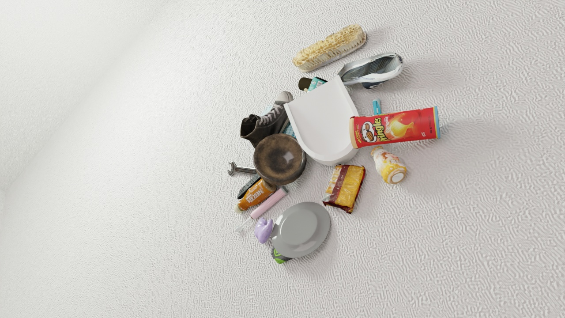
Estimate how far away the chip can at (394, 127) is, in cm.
102.9
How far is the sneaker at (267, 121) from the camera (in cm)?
132.4
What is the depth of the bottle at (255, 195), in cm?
129.7
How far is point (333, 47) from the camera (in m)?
1.356
